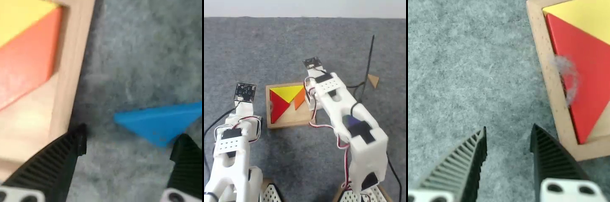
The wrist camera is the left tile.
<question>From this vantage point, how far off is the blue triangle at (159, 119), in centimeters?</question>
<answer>~10.5 cm</answer>
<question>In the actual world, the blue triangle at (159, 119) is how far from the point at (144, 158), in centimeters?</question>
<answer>~3.3 cm</answer>
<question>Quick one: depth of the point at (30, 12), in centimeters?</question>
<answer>~8.5 cm</answer>
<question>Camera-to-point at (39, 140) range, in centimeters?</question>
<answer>~11.7 cm</answer>
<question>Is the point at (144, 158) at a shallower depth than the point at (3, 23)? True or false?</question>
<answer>False</answer>
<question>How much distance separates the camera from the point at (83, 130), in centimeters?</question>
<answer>~11.2 cm</answer>
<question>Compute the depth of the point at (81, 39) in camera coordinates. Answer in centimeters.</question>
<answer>~9.1 cm</answer>
